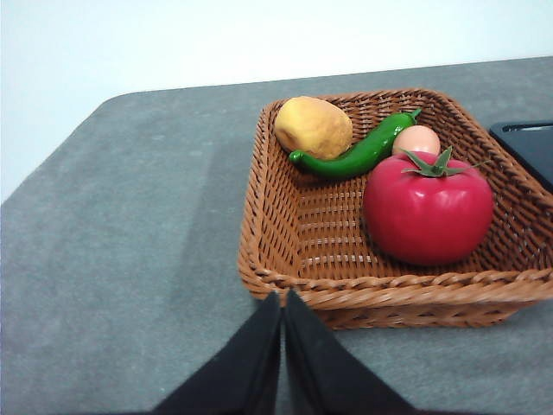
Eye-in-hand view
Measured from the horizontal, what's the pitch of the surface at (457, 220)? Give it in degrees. 69 degrees
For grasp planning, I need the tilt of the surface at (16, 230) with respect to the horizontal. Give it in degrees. 0 degrees
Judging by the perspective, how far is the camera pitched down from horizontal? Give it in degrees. 34 degrees
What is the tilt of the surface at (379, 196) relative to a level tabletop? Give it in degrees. 66 degrees
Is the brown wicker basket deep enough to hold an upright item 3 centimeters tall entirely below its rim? yes
